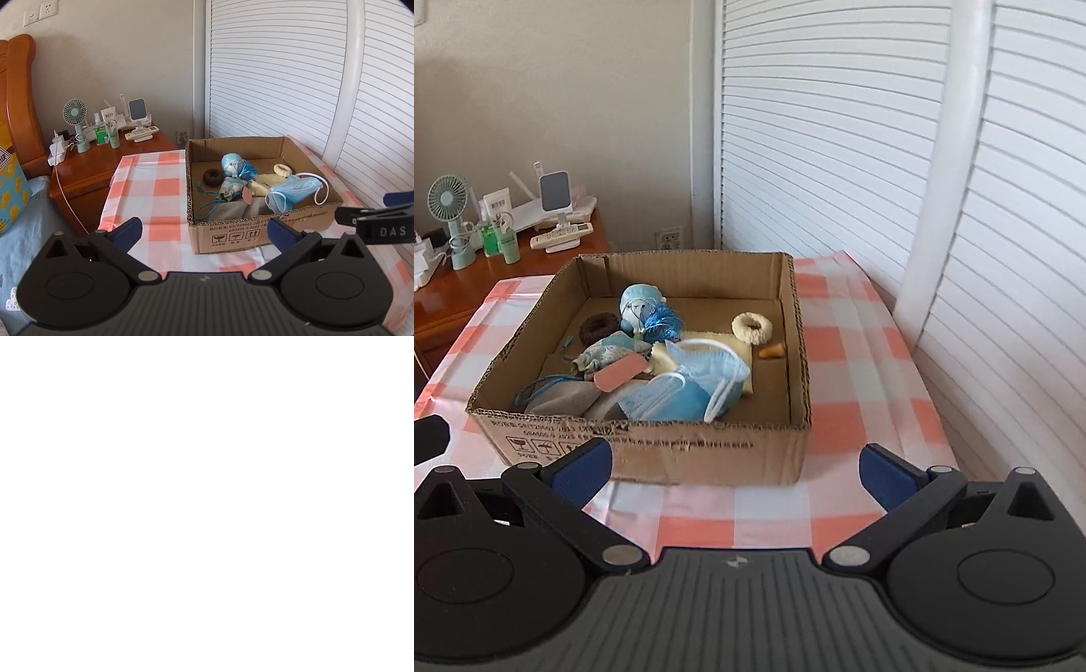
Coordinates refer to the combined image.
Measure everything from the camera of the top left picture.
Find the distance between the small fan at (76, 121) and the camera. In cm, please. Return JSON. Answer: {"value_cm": 59.9}
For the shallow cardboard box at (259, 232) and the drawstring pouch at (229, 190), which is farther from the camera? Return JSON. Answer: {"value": "drawstring pouch"}
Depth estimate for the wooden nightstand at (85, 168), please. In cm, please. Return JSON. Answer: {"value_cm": 56.5}
